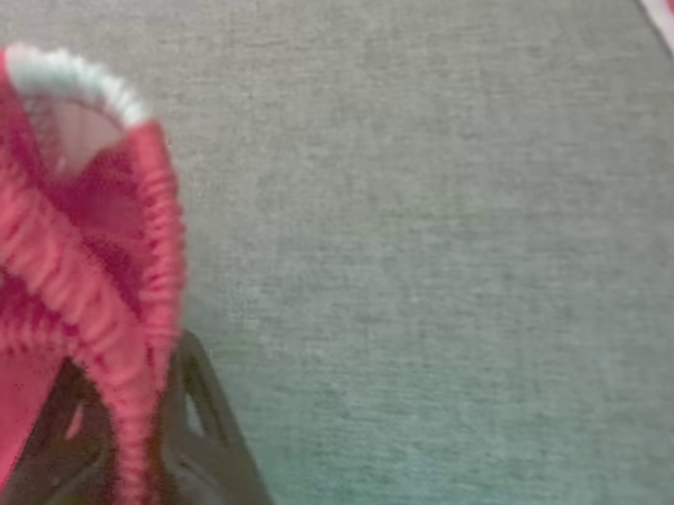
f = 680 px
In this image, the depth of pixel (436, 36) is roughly 17.8 centimetres.
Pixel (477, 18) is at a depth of 18.0 centimetres.
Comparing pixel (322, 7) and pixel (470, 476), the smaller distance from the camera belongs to pixel (470, 476).
